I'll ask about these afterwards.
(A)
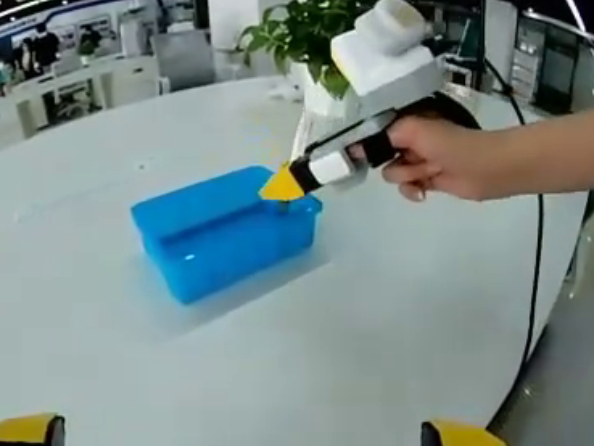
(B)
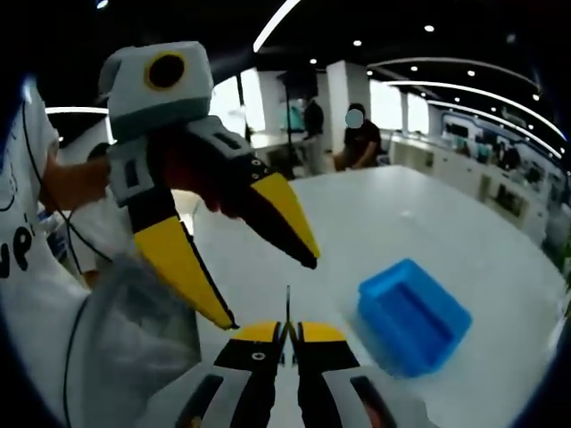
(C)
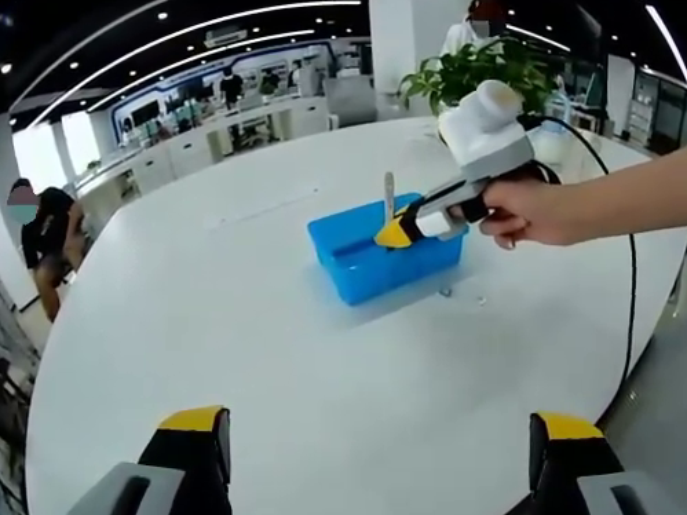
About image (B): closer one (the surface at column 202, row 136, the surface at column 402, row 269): The surface at column 202, row 136.
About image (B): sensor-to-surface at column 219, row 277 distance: 354mm.
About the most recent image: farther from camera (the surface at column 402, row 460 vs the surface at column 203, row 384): The surface at column 203, row 384.
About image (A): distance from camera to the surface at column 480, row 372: 241mm.
